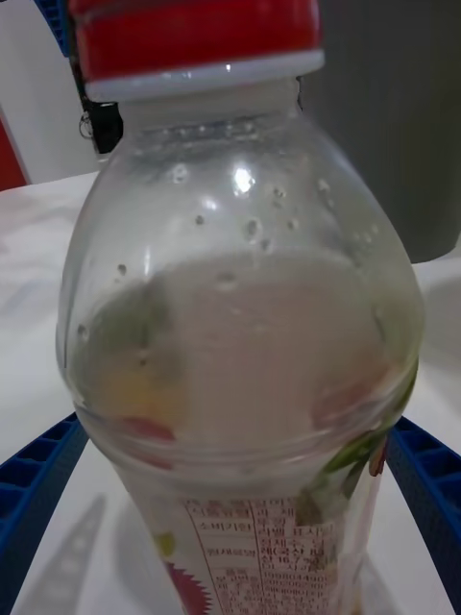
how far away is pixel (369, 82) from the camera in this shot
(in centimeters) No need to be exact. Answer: around 28 centimetres
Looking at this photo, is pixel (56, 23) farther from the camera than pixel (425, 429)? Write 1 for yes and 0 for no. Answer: 1
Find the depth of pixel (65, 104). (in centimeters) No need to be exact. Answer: around 180 centimetres
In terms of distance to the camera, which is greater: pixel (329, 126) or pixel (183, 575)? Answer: pixel (329, 126)
